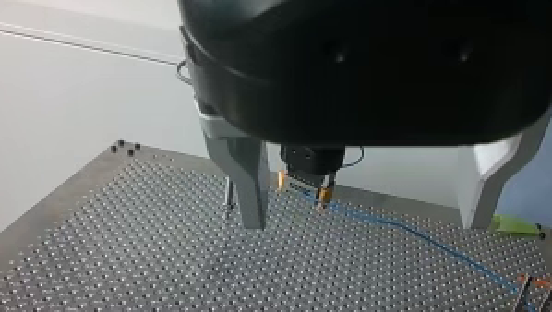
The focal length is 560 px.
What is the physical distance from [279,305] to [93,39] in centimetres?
107.9

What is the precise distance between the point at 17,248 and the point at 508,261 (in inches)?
27.63

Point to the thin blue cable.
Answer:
(429, 240)

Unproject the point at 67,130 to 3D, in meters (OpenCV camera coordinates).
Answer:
(-0.576, -0.070, 1.625)

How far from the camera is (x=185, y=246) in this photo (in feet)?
2.58

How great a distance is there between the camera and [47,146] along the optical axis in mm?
1665

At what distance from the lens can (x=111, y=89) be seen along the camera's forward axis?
1545 mm

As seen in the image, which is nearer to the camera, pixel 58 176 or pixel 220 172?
pixel 220 172

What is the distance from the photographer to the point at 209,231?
0.83m

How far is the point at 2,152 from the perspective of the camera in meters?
1.71

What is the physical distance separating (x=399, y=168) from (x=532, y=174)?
43.2 centimetres

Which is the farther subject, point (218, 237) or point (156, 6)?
point (156, 6)

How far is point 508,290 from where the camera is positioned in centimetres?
77.9

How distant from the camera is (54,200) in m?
0.85

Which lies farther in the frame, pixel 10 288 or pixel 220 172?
pixel 220 172

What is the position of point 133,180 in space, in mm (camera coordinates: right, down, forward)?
(-232, 40, 943)

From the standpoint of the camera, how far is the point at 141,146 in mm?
1059

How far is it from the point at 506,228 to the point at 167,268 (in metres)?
0.58
